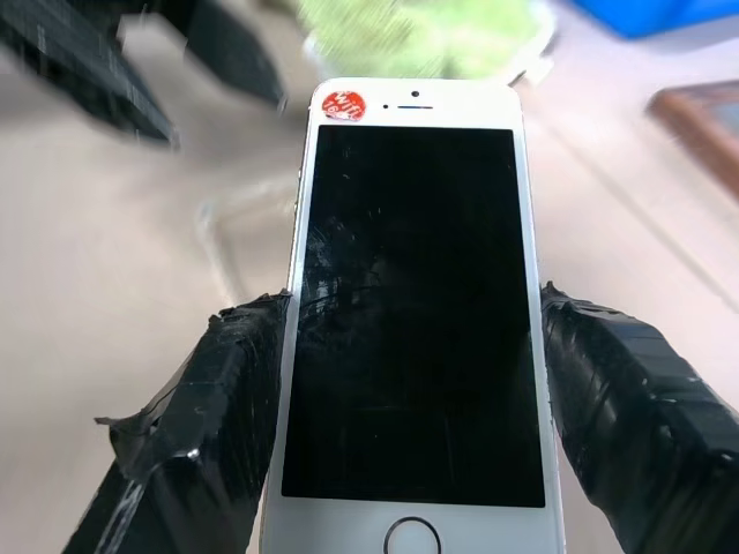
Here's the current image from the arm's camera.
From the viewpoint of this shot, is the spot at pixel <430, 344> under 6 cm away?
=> no
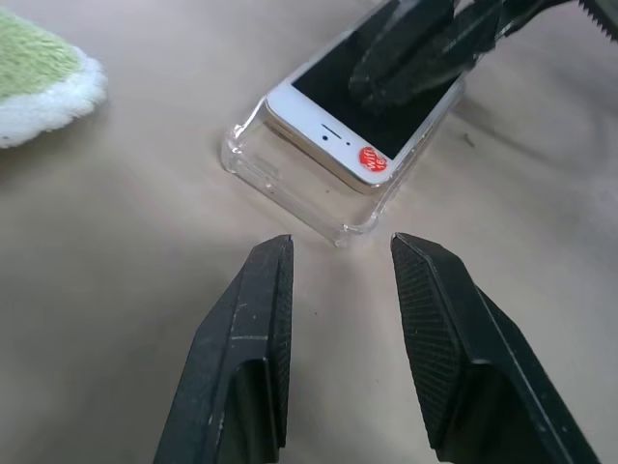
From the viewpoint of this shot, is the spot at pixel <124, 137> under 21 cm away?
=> yes
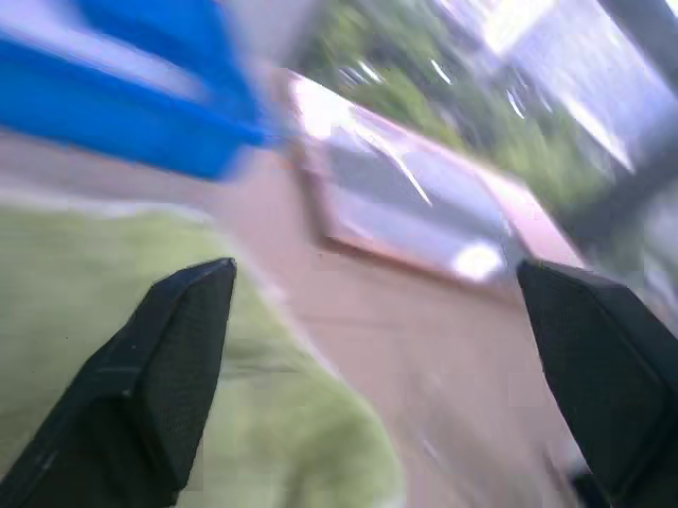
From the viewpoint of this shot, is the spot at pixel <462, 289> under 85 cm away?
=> yes
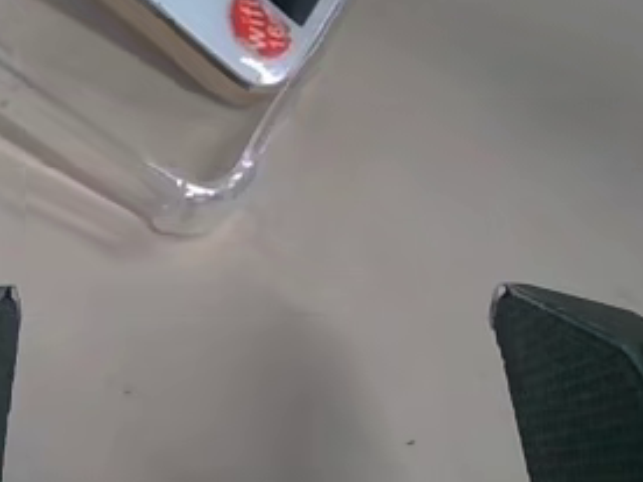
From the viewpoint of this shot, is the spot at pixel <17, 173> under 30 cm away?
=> yes
